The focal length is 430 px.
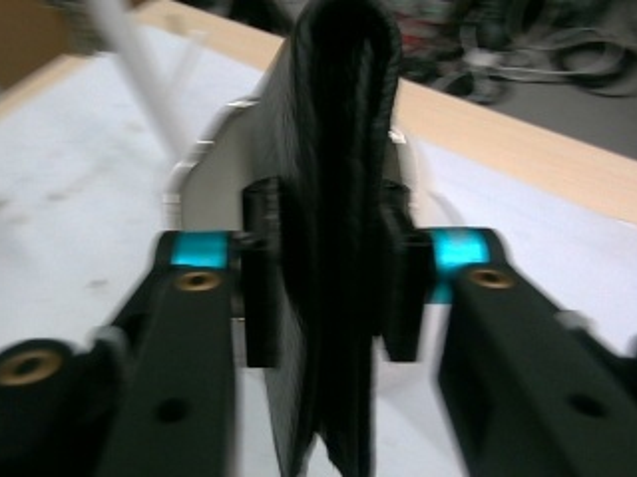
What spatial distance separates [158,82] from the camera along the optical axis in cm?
27.2

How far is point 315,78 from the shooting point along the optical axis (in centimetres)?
9.4

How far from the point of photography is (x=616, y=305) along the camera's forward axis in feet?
0.827

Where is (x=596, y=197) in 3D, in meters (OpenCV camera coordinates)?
(0.188, -0.028, 0.308)

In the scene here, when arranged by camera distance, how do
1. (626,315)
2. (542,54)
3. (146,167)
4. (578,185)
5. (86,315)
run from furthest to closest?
(542,54) > (146,167) > (578,185) > (86,315) > (626,315)

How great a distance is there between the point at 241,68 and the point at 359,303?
39.8 cm

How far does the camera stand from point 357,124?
0.307 ft

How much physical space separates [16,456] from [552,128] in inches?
56.67

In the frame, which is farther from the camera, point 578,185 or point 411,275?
point 578,185

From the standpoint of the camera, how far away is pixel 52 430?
49mm

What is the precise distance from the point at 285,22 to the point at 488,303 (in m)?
1.486

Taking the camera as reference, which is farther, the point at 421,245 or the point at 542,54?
the point at 542,54

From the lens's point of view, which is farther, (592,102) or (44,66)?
(44,66)

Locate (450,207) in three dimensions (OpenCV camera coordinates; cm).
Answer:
(8.7, -2.1, 29.6)

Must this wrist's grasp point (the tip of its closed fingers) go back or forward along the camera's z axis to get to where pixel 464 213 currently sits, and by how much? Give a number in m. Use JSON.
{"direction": "forward", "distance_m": 0.188}

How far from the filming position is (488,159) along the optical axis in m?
0.338

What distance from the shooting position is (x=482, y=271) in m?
0.083

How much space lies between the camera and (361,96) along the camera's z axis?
0.093 metres

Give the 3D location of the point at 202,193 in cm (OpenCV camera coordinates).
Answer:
(-6.5, -2.5, 23.6)

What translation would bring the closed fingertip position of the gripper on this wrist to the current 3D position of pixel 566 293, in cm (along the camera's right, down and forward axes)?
(14.2, 2.3, 14.7)

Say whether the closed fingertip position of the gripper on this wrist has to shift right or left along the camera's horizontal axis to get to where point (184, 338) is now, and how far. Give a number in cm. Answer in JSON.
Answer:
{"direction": "left", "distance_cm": 1.9}

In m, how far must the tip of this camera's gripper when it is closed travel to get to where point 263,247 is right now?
0.027

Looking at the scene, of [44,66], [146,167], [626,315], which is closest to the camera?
[626,315]

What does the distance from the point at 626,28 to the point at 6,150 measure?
1.760 meters

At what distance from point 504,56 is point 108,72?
4.373 feet

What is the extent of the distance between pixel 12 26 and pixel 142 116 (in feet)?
5.109

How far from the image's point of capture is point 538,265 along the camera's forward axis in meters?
0.271
